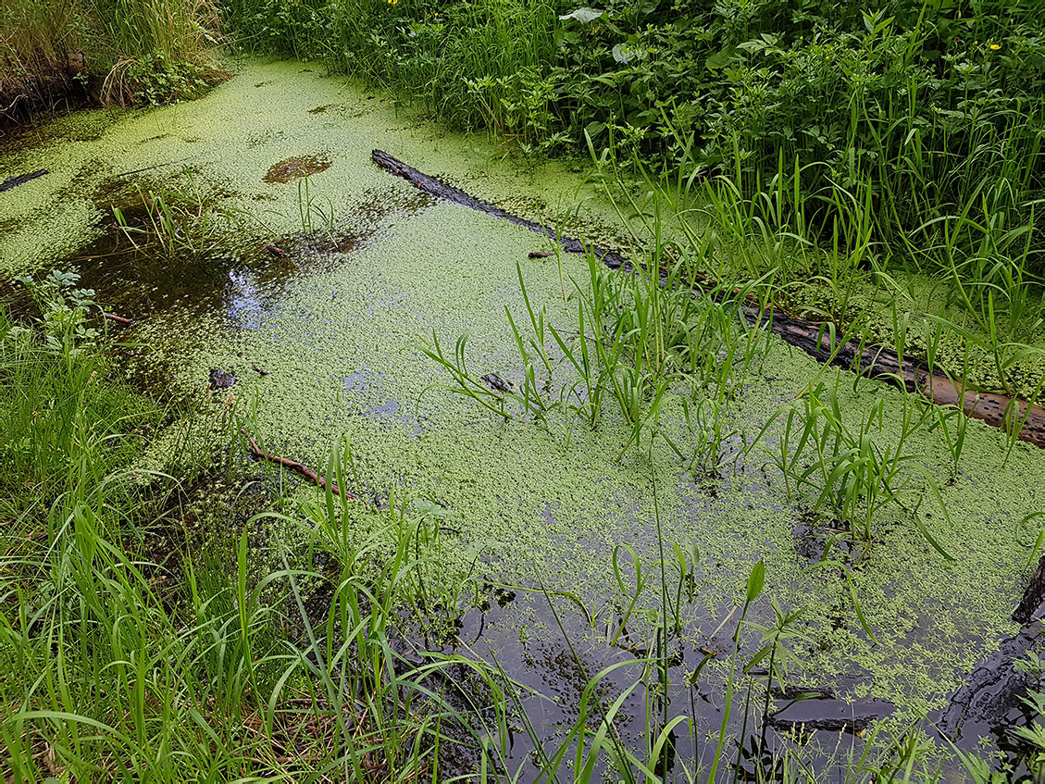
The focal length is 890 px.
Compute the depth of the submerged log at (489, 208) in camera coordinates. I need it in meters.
roughly 3.72 m
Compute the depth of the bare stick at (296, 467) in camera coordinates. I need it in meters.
roughly 2.56 m
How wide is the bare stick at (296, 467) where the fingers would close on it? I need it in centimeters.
roughly 3 cm
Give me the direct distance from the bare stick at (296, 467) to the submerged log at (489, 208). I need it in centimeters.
roughly 161 cm
